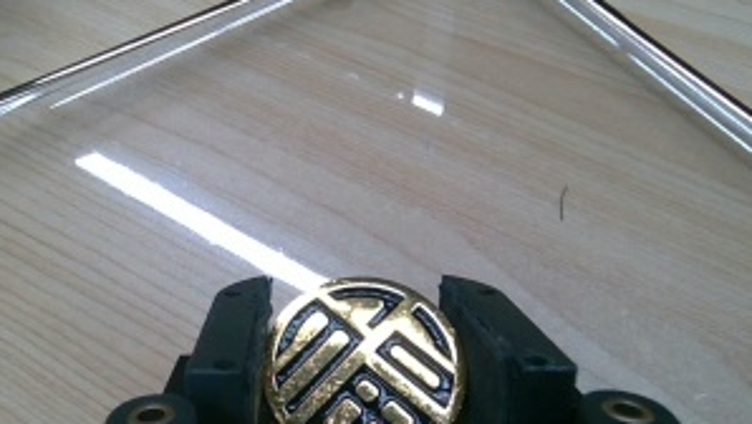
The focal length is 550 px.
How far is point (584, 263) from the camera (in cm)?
13.4
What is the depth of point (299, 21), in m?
0.181
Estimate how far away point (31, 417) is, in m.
0.124
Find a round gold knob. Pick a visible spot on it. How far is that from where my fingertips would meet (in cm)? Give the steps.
Where the fingertips would meet: at (349, 322), depth ≈ 11.2 cm
Round gold knob: at (364, 362), depth ≈ 7.9 cm
Ahead = object depth − fingertip depth = 7.9 − 11.2 = -3.3 cm
Right of the fingertips ≈ -0.1 cm
Down from the fingertips ≈ 0.3 cm
Straight-line distance = √(ahead² + right² + down²) = √((-3.3)² + (-0.1)² + 0.3²) = 3.3 cm
